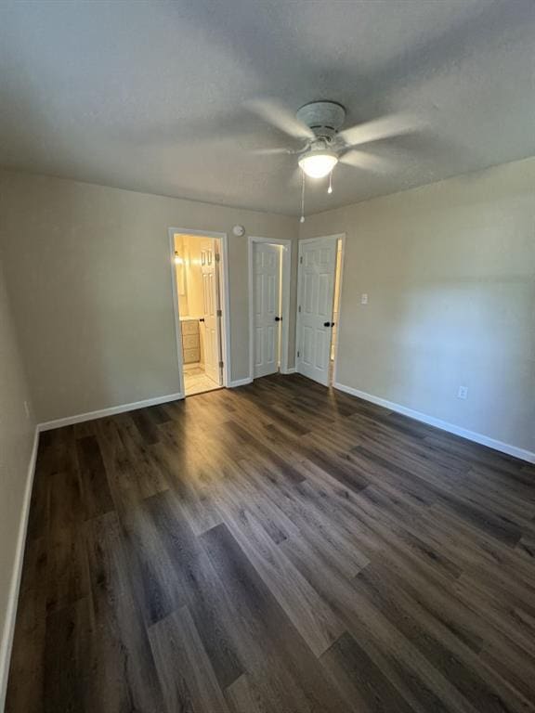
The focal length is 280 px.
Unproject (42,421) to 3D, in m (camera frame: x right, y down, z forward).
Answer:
(-2.36, 0.68, 2.95)

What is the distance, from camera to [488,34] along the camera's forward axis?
112 centimetres

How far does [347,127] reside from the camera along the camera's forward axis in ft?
5.82

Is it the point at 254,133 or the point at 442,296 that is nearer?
the point at 254,133

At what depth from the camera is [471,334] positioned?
9.00ft

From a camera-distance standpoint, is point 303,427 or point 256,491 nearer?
point 256,491

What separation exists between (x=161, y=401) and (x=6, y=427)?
194 centimetres

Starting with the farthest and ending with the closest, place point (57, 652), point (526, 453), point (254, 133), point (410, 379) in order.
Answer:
point (410, 379), point (526, 453), point (254, 133), point (57, 652)

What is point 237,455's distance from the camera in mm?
2594

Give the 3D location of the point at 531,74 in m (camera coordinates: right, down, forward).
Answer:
(1.25, -1.33, 1.33)

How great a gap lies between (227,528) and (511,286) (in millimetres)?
3015

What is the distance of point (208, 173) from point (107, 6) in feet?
5.06

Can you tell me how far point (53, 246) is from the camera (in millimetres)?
2732

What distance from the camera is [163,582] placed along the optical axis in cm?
148

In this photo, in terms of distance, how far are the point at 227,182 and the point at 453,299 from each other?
2527 mm

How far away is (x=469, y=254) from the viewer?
105 inches

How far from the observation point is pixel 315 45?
45.6 inches

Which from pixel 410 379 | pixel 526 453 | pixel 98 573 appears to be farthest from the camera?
pixel 410 379

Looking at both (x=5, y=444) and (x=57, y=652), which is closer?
(x=57, y=652)

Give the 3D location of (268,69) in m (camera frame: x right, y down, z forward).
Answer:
(0.01, -1.32, 1.29)

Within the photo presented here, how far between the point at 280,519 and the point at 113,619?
3.28 ft

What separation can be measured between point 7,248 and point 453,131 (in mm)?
3671

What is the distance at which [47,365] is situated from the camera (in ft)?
9.48
